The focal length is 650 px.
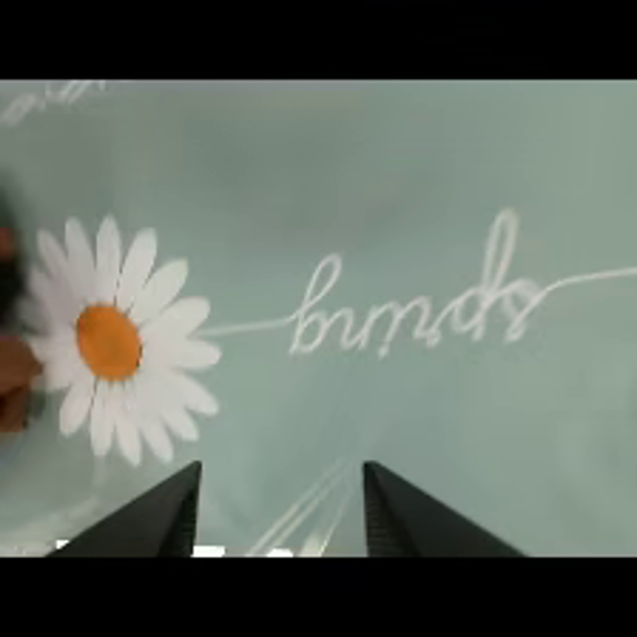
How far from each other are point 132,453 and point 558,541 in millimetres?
199

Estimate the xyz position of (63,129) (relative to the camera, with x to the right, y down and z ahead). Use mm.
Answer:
(-97, -103, 298)

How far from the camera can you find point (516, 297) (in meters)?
0.231

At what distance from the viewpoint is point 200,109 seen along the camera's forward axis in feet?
0.877

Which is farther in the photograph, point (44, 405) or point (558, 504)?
point (44, 405)

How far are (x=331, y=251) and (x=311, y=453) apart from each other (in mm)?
88

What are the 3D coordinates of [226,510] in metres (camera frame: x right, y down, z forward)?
(-0.024, 0.075, 0.312)

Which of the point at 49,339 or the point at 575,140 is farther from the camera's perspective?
the point at 49,339

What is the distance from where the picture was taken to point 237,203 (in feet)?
0.886

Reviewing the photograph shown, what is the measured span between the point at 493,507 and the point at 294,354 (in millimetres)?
100

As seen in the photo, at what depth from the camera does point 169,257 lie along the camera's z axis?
0.956 feet

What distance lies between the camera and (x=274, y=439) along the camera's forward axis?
0.952 feet

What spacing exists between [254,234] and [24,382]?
0.147 m

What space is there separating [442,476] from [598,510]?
0.184 ft

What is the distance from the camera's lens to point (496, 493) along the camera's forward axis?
0.827ft

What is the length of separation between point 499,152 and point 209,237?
0.121 meters

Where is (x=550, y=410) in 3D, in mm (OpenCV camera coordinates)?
(99, 21, 235)

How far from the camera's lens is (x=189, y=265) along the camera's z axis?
0.288 metres

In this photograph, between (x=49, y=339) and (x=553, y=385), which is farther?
(x=49, y=339)

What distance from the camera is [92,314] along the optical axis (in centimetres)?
31.7

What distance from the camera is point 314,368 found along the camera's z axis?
0.895 ft
